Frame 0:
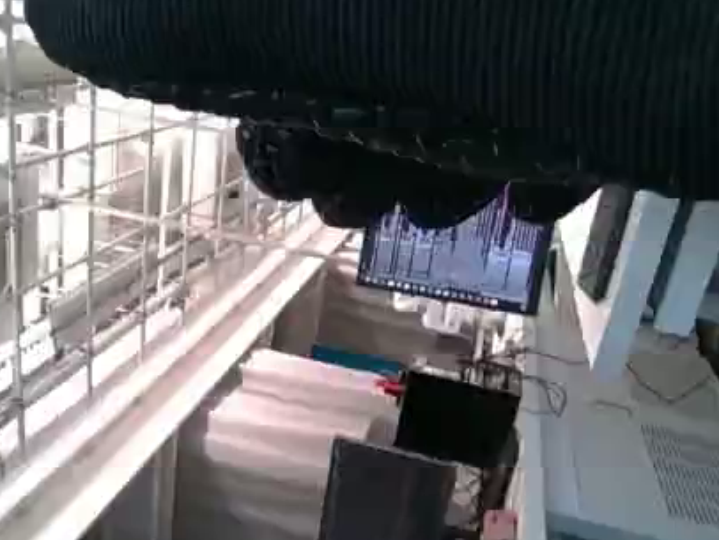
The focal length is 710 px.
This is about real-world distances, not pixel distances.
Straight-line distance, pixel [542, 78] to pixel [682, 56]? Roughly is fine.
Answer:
1 centimeter
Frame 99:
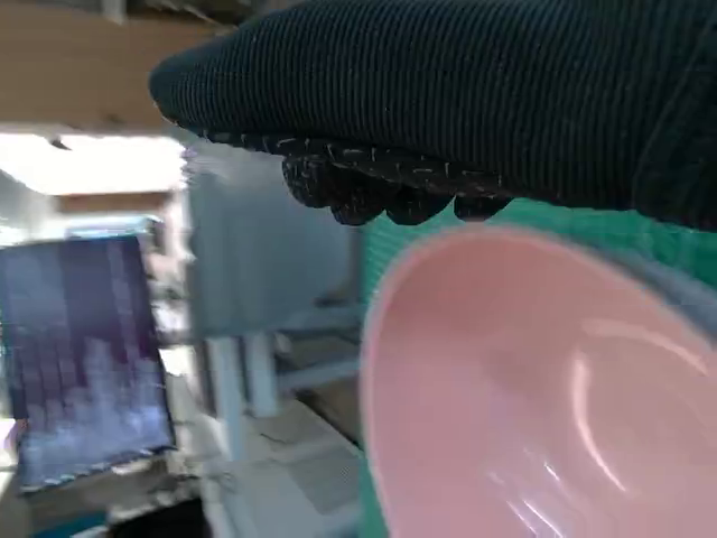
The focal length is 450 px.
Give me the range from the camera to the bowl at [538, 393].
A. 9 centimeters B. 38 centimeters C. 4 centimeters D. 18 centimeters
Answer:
D
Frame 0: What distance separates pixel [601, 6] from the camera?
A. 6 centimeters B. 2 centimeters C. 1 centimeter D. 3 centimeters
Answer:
A
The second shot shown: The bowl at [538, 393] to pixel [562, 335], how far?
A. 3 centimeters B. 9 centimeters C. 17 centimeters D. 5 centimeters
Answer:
A
